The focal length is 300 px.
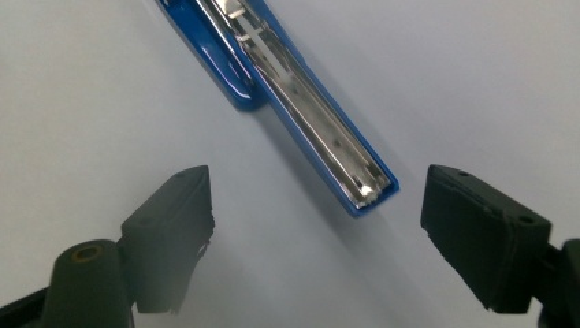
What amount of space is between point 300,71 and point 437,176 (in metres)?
0.083

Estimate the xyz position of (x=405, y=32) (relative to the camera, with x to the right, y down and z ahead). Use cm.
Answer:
(7.4, -8.5, 18.8)

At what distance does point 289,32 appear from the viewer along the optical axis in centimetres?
18.8

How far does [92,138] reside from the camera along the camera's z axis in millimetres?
168

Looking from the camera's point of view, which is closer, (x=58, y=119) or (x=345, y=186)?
(x=345, y=186)

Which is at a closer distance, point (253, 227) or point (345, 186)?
point (345, 186)

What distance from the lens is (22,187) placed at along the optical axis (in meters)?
0.160

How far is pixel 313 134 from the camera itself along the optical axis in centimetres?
13.2

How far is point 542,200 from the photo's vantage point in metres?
0.160

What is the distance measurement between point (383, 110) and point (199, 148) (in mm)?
109

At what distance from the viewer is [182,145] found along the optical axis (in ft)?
0.549

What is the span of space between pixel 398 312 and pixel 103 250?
136 mm

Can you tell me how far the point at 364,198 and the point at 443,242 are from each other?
42 millimetres

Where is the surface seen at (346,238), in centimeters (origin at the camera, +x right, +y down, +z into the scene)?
(3.0, 3.8, 15.4)

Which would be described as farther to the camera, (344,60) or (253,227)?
(344,60)

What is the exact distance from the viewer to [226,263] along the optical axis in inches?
5.94

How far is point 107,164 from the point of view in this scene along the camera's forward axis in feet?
0.538

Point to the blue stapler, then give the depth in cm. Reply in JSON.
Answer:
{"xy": [294, 89], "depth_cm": 13.9}
